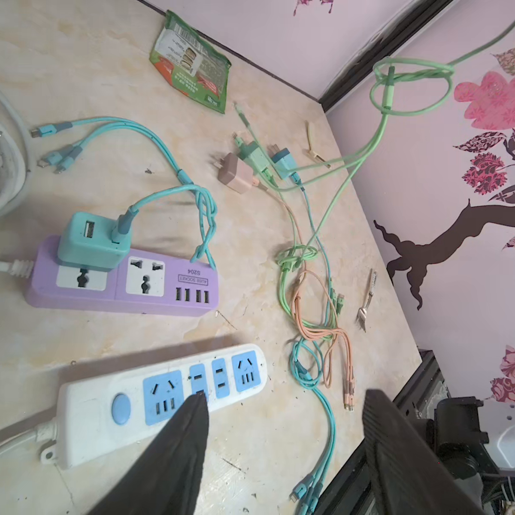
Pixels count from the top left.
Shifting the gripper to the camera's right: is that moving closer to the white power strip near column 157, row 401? no
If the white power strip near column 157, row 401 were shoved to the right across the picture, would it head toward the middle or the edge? the middle
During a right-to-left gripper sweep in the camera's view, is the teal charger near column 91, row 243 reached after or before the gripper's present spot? after
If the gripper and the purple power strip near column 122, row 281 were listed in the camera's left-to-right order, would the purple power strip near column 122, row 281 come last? no
